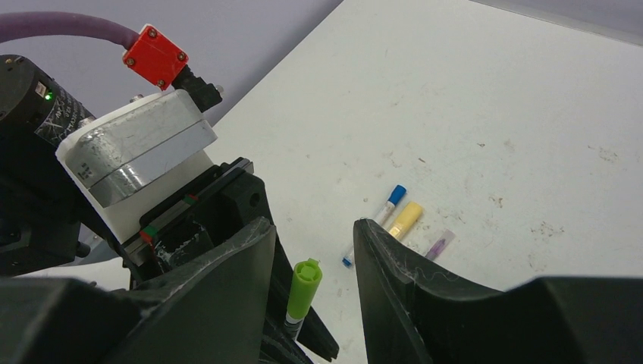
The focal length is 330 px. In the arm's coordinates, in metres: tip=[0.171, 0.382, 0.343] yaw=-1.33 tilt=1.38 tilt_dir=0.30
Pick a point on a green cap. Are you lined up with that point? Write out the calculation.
Green cap: pixel (306, 274)
Spot straight below the gripper: (388, 312)
Error right in the image: about -0.004 m
Error up in the image: about -0.023 m, ignoring height (the point only appears above the landing spot because of the viewpoint)
Image right, in the arm's axes = (cos(yaw), sin(yaw)) = (cos(-1.33), sin(-1.33)) = (0.238, -0.971)
Image up, in the arm's axes = (-sin(yaw), cos(yaw)) = (0.971, 0.238)
Move = error right * image right + error up * image up = -0.004 * (0.238, -0.971) + (-0.023) * (0.971, 0.238) = (-0.023, -0.002) m
New position = tip + move = (0.171, 0.382) + (-0.023, -0.002) = (0.148, 0.380) m
Distance to move = sqrt((-0.023)^2 + (-0.002)^2) = 0.023 m
Lined up (within 0.02 m)? 0.023 >= 0.02, so no
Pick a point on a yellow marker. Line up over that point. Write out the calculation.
Yellow marker: pixel (407, 218)
Spot straight below the gripper: (388, 312)
Error right in the image: about 0.040 m
Error up in the image: about 0.123 m
Image right, in the arm's axes = (cos(yaw), sin(yaw)) = (cos(-1.33), sin(-1.33)) = (0.238, -0.971)
Image up, in the arm's axes = (-sin(yaw), cos(yaw)) = (0.971, 0.238)
Move = error right * image right + error up * image up = 0.040 * (0.238, -0.971) + 0.123 * (0.971, 0.238) = (0.129, -0.010) m
New position = tip + move = (0.171, 0.382) + (0.129, -0.010) = (0.300, 0.372) m
Distance to move = sqrt(0.129^2 + (-0.010)^2) = 0.129 m
Lined up before moving (within 0.02 m)? 0.129 >= 0.02, so no
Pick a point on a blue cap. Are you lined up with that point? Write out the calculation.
Blue cap: pixel (398, 192)
Spot straight below the gripper: (388, 312)
Error right in the image: about 0.033 m
Error up in the image: about 0.166 m
Image right, in the arm's axes = (cos(yaw), sin(yaw)) = (cos(-1.33), sin(-1.33)) = (0.238, -0.971)
Image up, in the arm's axes = (-sin(yaw), cos(yaw)) = (0.971, 0.238)
Move = error right * image right + error up * image up = 0.033 * (0.238, -0.971) + 0.166 * (0.971, 0.238) = (0.169, 0.007) m
New position = tip + move = (0.171, 0.382) + (0.169, 0.007) = (0.340, 0.389) m
Distance to move = sqrt(0.169^2 + 0.007^2) = 0.169 m
Lined up (within 0.02 m)? 0.169 >= 0.02, so no
